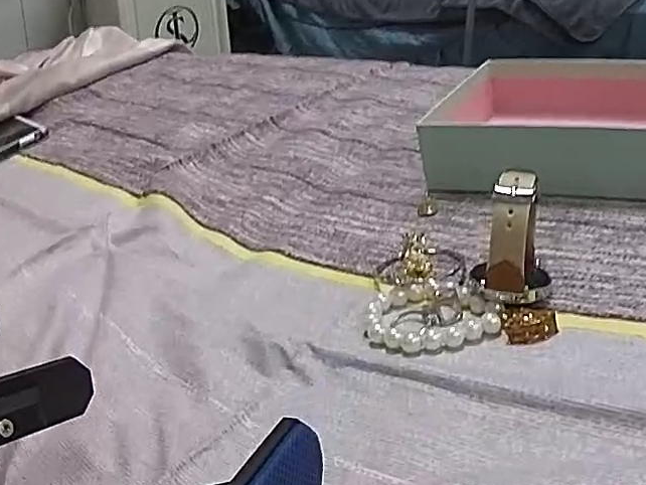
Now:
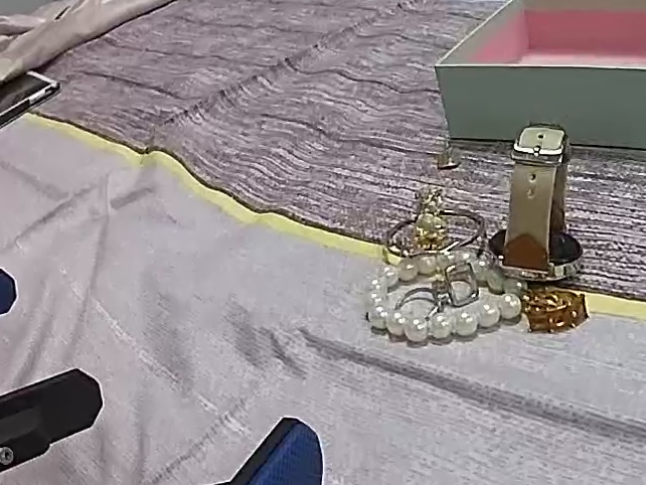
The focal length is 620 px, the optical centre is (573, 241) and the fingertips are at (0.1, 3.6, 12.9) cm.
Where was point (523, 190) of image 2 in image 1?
[501, 223]
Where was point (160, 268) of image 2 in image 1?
[169, 295]
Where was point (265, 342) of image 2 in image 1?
[274, 355]
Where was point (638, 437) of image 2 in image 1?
[606, 418]
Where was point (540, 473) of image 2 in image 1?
[526, 449]
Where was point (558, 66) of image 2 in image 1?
[524, 126]
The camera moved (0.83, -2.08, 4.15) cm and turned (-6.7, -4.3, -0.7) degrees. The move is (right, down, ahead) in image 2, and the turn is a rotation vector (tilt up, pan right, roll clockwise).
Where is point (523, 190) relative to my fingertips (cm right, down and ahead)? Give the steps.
Match in image 1: (501, 223)
Lens distortion: small
Corrected for the turn = (501, 223) rotated by (6.7, 4.3, 0.7) degrees = (548, 150)
Disparity in y = 150 - 190 = -40 px
Pixels from centre = 150 - 241 = -91 px
Depth = (focal length * move down - pixels from centre * move ahead) / disparity = (620 * (-2.08) - (-91) * 4.15) / (-40) = (-1289.6 - (-377.65)) / (-40) = -911.95 / (-40) = 22.8 cm
Right of the camera = (x - centre x) * depth / focal length = (523 - 573) * 22.8 / 620 = -1.8 cm
Down from the camera = (y - centre y) * depth / focal length = (190 - 241) * 22.8 / 620 = -1.9 cm
From the fingertips = (right, down, depth) - fingertips = (-1.8, -1.9, 22.8) - (0.1, 3.6, 12.9) = (-1.9, -5.5, 9.9) cm
Would closing now pinch that exact spot? no
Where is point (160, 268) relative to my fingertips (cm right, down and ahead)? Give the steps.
Match in image 1: (169, 295)
Lens distortion: large, but it mostly cancels out here
Corrected for the turn = (169, 295) rotated by (6.7, 4.3, 0.7) degrees = (233, 217)
Disparity in x = 233 - 160 = 73 px
Pixels from centre = 233 - 573 = -340 px
Depth = (focal length * move right - pixels from centre * move ahead) / disparity = (620 * 0.83 - (-340) * 4.15) / 73 = (514.6 - (-1411)) / 73 = 1925.6 / 73 = 26.4 cm
Right of the camera: about -21.0 cm
Down from the camera: about 1.4 cm
From the fingertips = (right, down, depth) - fingertips = (-21.0, 1.4, 26.4) - (0.1, 3.6, 12.9) = (-21.1, -2.2, 13.5) cm
Would closing now pinch that exact spot? no
